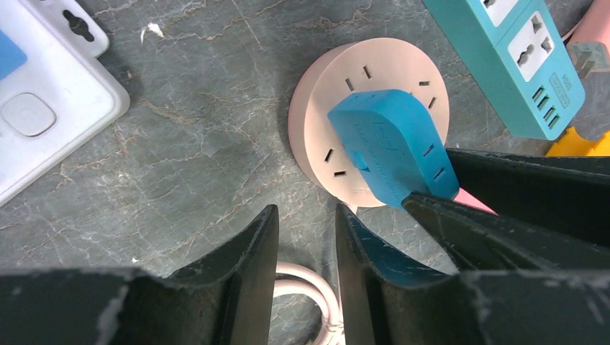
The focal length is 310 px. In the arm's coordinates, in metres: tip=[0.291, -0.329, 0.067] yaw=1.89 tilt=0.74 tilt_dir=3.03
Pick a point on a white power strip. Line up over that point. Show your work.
White power strip: at (64, 98)
Spot straight below the gripper: (275, 184)
Gap right in the image ≈ -0.096 m
Gap up in the image ≈ 0.054 m
Image right, in the arm's axes = (cos(yaw), sin(yaw)) = (cos(1.89), sin(1.89)) = (-0.314, 0.949)
Image up, in the arm's axes = (-sin(yaw), cos(yaw)) = (-0.949, -0.314)
Move = gap right * image right + gap up * image up = -0.096 * (-0.314, 0.949) + 0.054 * (-0.949, -0.314) = (-0.021, -0.108) m
Goal = tip + move = (0.291, -0.329) + (-0.021, -0.108) = (0.270, -0.437) m
Distance to move = sqrt((-0.021)^2 + (-0.108)^2) = 0.110 m
Lined up already (within 0.02 m)? 0.110 >= 0.02, so no
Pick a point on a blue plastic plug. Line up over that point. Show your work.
Blue plastic plug: at (382, 122)
Spot straight below the gripper: (275, 184)
Gap right in the image ≈ 0.026 m
Gap up in the image ≈ 0.043 m
Image right, in the arm's axes = (cos(yaw), sin(yaw)) = (cos(1.89), sin(1.89)) = (-0.314, 0.949)
Image up, in the arm's axes = (-sin(yaw), cos(yaw)) = (-0.949, -0.314)
Move = gap right * image right + gap up * image up = 0.026 * (-0.314, 0.949) + 0.043 * (-0.949, -0.314) = (-0.049, 0.011) m
Goal = tip + move = (0.291, -0.329) + (-0.049, 0.011) = (0.242, -0.318) m
Distance to move = sqrt((-0.049)^2 + 0.011^2) = 0.050 m
Lined up already (within 0.02 m)? 0.050 >= 0.02, so no
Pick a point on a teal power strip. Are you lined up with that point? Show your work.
Teal power strip: at (501, 31)
Spot straight below the gripper: (275, 184)
Gap right in the image ≈ 0.141 m
Gap up in the image ≈ 0.095 m
Image right, in the arm's axes = (cos(yaw), sin(yaw)) = (cos(1.89), sin(1.89)) = (-0.314, 0.949)
Image up, in the arm's axes = (-sin(yaw), cos(yaw)) = (-0.949, -0.314)
Move = gap right * image right + gap up * image up = 0.141 * (-0.314, 0.949) + 0.095 * (-0.949, -0.314) = (-0.134, 0.104) m
Goal = tip + move = (0.291, -0.329) + (-0.134, 0.104) = (0.157, -0.225) m
Distance to move = sqrt((-0.134)^2 + 0.104^2) = 0.170 m
Lined up (within 0.02 m)? 0.170 >= 0.02, so no
